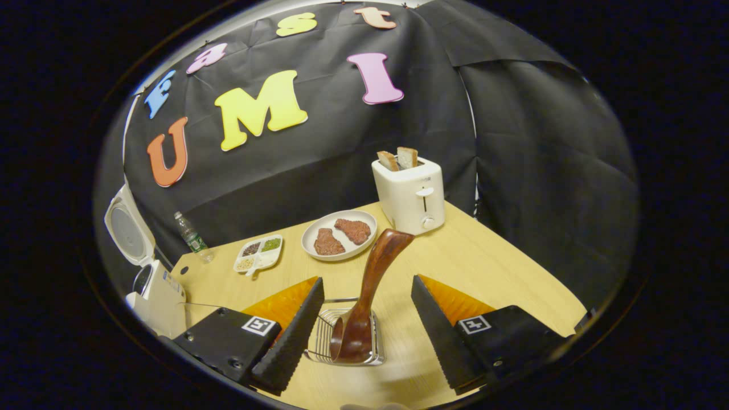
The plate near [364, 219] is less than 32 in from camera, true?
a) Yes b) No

a)

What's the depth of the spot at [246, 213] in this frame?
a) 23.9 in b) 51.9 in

a)

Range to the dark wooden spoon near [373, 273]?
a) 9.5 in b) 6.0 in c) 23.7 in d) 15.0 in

b)

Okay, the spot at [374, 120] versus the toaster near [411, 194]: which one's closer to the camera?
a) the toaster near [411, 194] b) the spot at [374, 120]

a)

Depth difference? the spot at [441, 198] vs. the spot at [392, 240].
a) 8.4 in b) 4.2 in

a)

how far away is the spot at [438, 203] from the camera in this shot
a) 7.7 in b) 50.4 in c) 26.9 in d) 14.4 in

d)

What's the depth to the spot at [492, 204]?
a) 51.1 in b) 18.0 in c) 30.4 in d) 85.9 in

c)

